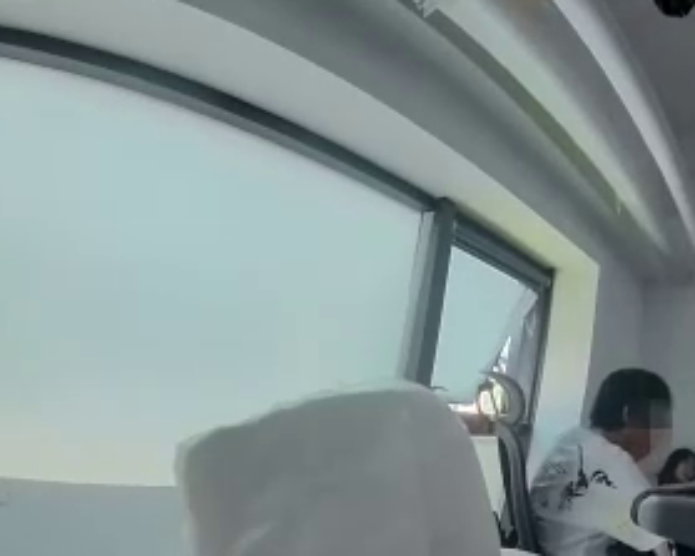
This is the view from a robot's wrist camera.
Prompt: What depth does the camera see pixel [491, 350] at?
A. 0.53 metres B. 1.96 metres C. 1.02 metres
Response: B

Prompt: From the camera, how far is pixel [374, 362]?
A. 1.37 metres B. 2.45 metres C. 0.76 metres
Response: A

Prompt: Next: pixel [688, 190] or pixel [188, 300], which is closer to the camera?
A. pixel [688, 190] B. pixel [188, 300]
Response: B

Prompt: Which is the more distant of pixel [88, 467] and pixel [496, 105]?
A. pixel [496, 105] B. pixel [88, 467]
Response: A

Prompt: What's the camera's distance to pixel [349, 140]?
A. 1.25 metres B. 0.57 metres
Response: A

